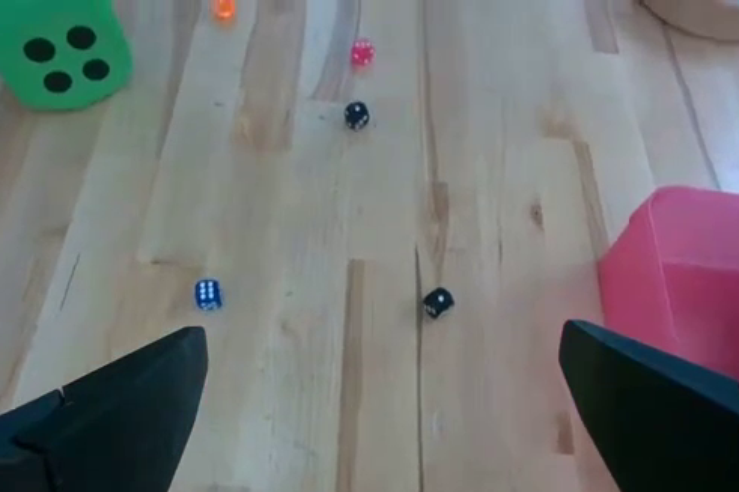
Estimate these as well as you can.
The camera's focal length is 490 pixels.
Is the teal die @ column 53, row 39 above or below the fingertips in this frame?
Above
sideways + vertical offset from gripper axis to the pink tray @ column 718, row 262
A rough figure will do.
23 cm to the right and 5 cm down
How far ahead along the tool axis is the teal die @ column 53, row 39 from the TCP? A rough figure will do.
23 cm
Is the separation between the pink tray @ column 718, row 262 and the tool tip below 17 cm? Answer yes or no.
No
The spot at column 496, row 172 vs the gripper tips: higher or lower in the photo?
Higher
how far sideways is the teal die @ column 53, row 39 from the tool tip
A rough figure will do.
19 cm to the left
